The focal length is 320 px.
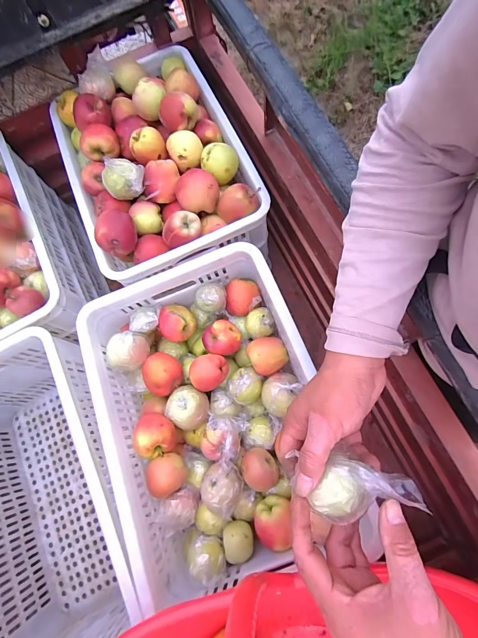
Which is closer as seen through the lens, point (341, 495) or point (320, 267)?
point (341, 495)

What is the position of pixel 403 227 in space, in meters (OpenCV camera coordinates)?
(0.150, -0.084, 0.292)

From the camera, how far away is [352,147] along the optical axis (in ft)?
4.975

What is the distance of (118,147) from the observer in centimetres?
66.9

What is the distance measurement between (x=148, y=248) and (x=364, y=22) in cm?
176.6

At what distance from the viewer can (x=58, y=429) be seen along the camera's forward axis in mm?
811

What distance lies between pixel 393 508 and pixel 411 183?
0.274 metres

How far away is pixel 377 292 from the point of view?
299 millimetres

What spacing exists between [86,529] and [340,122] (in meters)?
1.808

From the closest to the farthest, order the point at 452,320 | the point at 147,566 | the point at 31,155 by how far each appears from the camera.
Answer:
the point at 452,320
the point at 147,566
the point at 31,155

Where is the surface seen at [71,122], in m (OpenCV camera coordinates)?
(-0.382, -0.446, 0.727)

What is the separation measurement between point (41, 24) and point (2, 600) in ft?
3.541

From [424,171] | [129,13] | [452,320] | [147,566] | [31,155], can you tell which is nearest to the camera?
[424,171]

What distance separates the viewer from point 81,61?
71.0cm

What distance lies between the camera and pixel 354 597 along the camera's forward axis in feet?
0.800

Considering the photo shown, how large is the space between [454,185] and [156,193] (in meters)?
0.505

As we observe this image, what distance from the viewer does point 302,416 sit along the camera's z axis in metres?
0.313

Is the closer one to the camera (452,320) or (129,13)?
(452,320)

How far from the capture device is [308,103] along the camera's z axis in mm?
462

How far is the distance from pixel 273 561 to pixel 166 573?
0.172 m

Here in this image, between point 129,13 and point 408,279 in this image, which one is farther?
point 129,13

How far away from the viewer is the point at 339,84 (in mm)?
1511

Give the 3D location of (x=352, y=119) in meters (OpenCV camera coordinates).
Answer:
(0.532, -0.936, 1.500)
